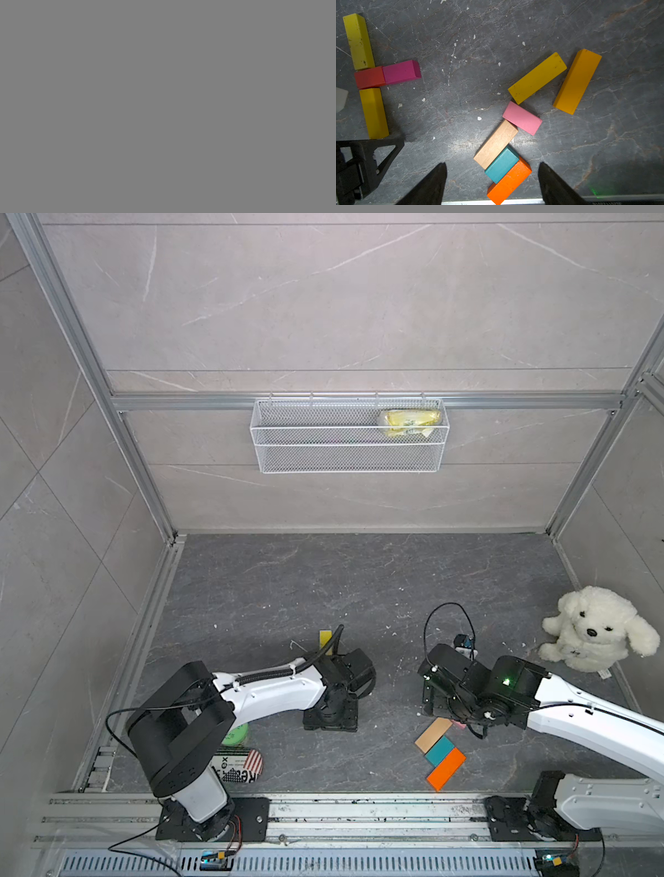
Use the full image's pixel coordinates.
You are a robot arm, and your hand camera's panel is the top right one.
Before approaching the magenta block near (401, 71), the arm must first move 0.166 m to the left and 0.043 m up.
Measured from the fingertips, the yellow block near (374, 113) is 0.260 m away.
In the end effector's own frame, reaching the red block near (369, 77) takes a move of 0.230 m to the left, 0.033 m up and 0.142 m forward.
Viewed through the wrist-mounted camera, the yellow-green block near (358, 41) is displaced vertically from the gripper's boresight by 0.088 m up.
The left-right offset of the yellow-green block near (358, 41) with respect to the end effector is 0.246 m to the left.
